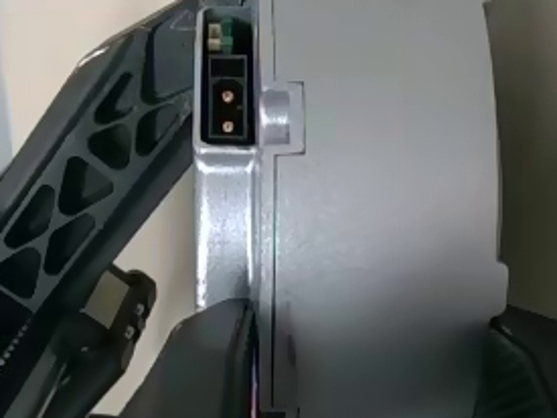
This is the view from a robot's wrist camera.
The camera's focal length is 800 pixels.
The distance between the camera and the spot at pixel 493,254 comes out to 9 cm.
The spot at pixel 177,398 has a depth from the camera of 7 cm.
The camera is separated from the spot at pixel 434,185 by 9 cm.
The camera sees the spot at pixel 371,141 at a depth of 9 cm.
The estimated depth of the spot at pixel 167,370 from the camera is 8 cm.
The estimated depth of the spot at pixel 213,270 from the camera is 9 cm.
